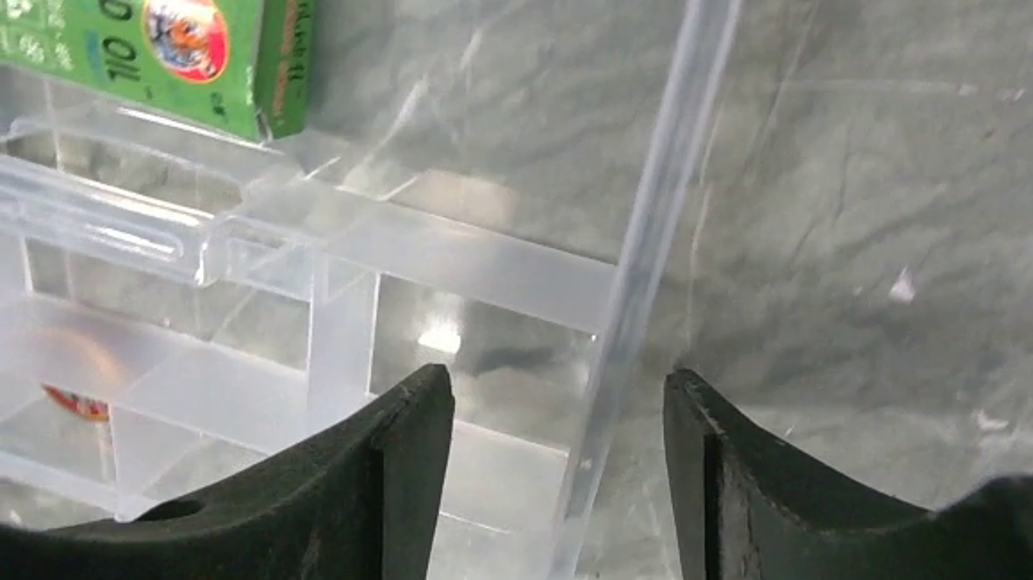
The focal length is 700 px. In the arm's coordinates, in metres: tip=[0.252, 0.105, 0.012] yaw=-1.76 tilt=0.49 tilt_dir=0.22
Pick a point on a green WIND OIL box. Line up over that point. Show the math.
Green WIND OIL box: pixel (140, 0)
Spot straight below the gripper: (575, 362)
Error right in the image ≈ -0.067 m
Error up in the image ≈ 0.075 m
Image right, in the arm's axes = (cos(yaw), sin(yaw)) = (cos(-1.76), sin(-1.76)) = (-0.188, -0.982)
Image up, in the arm's axes = (-sin(yaw), cos(yaw)) = (0.982, -0.188)
Move = error right × image right + error up × image up = -0.067 × (-0.188, -0.982) + 0.075 × (0.982, -0.188) = (0.086, 0.052) m
New position = tip + move = (0.252, 0.105) + (0.086, 0.052) = (0.338, 0.157) m
Length of the move = √(0.086² + 0.052²) = 0.100 m
Lined up already (within 0.02 m)? 0.100 ≥ 0.02, so no
